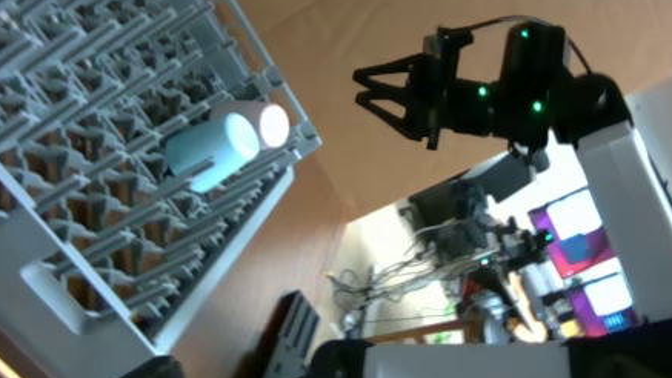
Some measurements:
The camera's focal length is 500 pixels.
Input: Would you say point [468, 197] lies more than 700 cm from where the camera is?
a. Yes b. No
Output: b. No
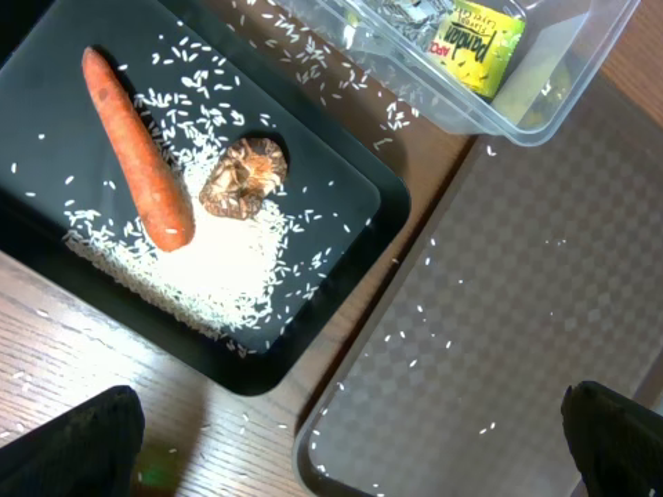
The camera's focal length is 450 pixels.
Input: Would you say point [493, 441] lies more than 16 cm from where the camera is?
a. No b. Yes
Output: b. Yes
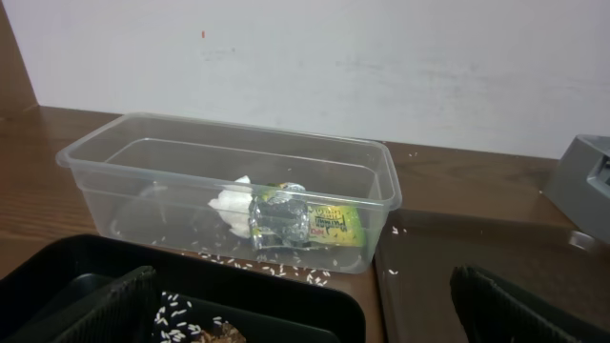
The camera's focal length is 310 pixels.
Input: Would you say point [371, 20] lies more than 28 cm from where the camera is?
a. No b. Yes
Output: b. Yes
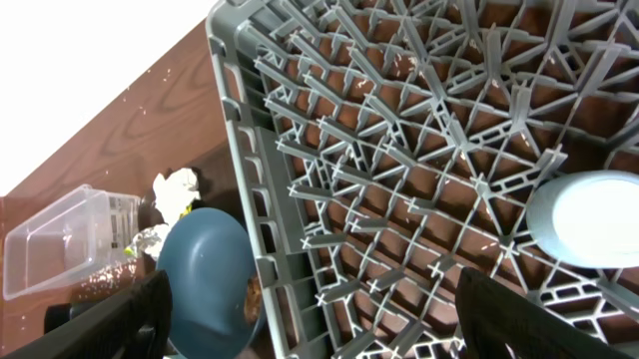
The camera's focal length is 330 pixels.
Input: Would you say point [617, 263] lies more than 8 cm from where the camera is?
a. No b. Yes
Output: b. Yes
